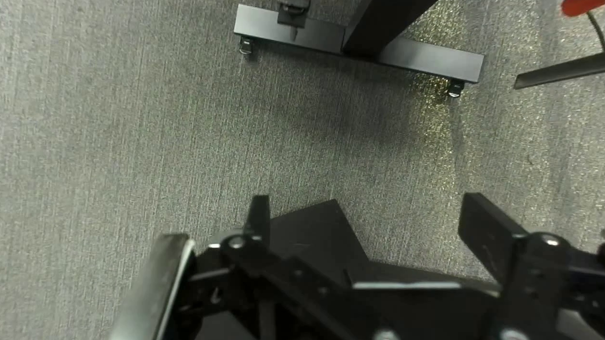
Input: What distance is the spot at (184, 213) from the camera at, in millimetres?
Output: The spot at (184, 213) sits about 1006 millimetres away.
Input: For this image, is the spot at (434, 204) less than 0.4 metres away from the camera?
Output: No.
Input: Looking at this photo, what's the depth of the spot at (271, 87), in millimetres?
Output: Close to 962 millimetres.
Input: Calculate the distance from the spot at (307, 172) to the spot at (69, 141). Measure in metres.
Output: approx 0.669 metres
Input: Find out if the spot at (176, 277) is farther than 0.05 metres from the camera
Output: Yes.
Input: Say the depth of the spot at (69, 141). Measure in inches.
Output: About 39.0 inches.
